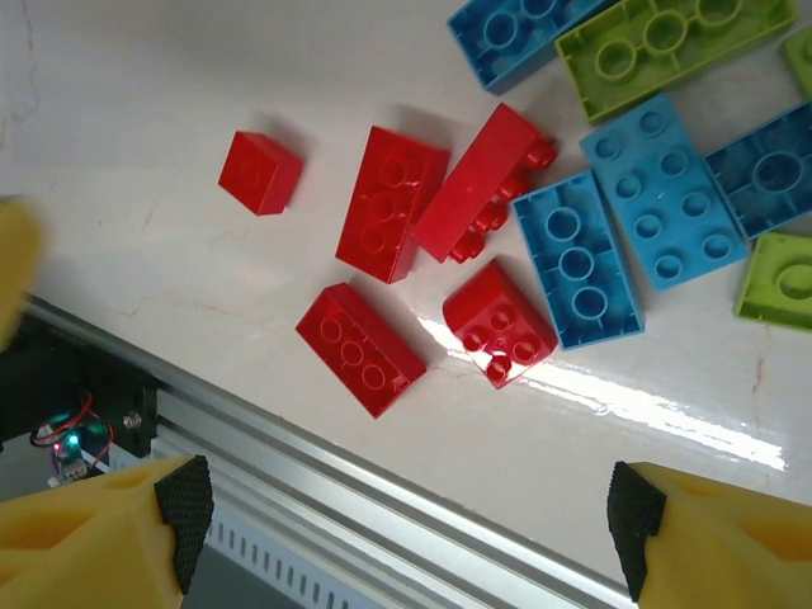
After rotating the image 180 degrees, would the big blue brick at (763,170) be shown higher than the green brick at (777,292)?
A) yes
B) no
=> B
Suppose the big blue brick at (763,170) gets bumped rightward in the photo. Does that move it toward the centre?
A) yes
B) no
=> B
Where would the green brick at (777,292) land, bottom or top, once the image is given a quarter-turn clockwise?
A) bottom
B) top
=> A
